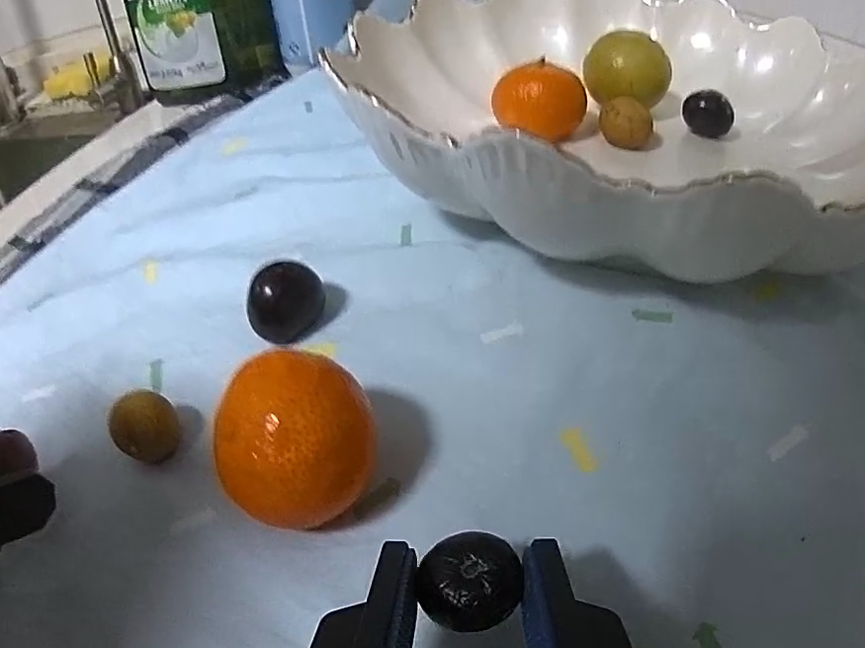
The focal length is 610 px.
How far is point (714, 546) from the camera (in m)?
0.143
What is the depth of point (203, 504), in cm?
15.9
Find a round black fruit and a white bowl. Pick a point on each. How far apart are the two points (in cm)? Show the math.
Round black fruit: pixel (468, 580), depth ≈ 11.5 cm
White bowl: pixel (830, 161), depth ≈ 24.1 cm
Gap across the image ≈ 22.9 cm
Depth gap = 24.1 - 11.5 = 12.6 cm
Total distance = √(gap across the image² + depth gap²) = √(22.9² + 12.6²) = 26.1 cm
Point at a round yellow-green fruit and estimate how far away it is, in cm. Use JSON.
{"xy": [627, 63], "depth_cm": 26.9}
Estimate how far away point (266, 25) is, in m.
0.367
